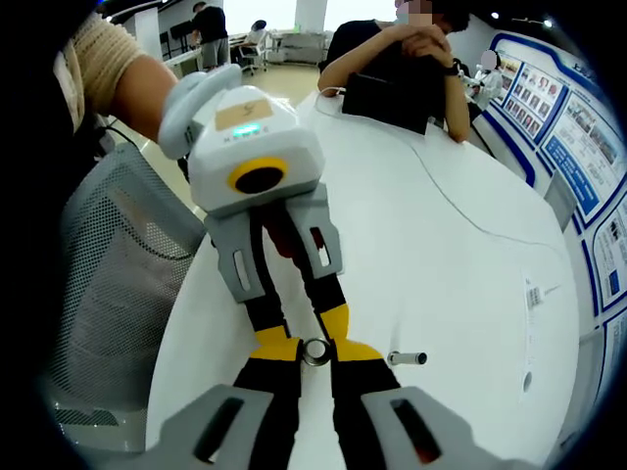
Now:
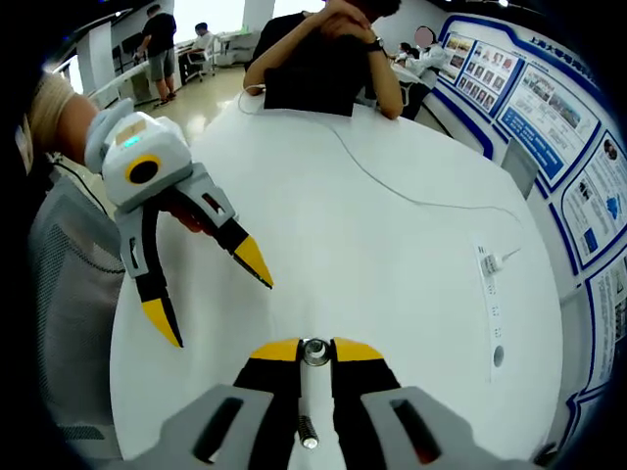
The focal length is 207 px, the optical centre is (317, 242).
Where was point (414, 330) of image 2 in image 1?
[474, 349]
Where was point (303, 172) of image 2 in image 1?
[390, 186]
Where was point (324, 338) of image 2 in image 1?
[407, 351]
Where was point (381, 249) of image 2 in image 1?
[456, 272]
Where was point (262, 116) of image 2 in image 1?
[341, 119]
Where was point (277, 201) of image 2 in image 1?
[369, 212]
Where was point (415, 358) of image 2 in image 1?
[471, 375]
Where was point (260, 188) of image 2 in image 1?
[351, 195]
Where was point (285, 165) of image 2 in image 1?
[373, 176]
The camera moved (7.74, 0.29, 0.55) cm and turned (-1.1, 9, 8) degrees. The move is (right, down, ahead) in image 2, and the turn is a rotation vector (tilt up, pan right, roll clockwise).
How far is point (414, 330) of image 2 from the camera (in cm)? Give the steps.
Match in image 1: (474, 349)
Lens distortion: too large to triangulate
Depth ≈ 22.3 cm
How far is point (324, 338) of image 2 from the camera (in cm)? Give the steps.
Match in image 1: (407, 351)
Lens distortion: too large to triangulate
Depth ≈ 20.5 cm
